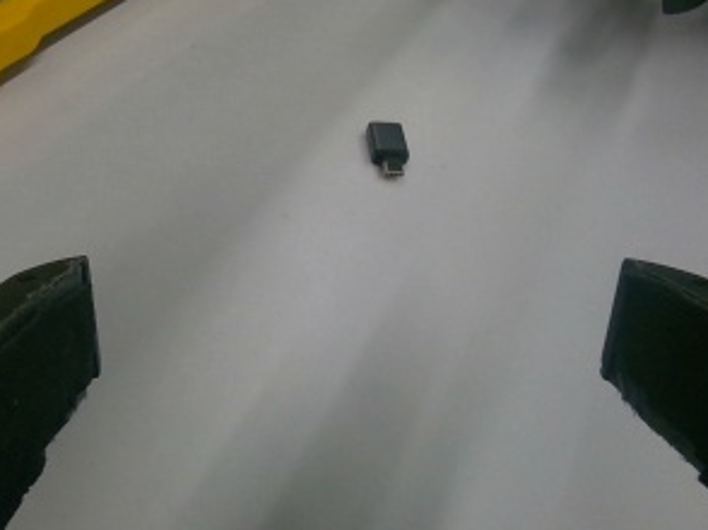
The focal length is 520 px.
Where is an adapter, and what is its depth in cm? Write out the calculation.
Position in the image: (386, 145)
Edges: (369, 149), (408, 149)
Size in the image = 408 - 369 = 39 px
Physical size ≈ 1.6 cm
Depth = focal length × physical size / size in the image = 520 × 1.6 / 39 = 21.3 cm
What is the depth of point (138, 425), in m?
0.145
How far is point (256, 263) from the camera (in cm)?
18.1
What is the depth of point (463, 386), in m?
0.165
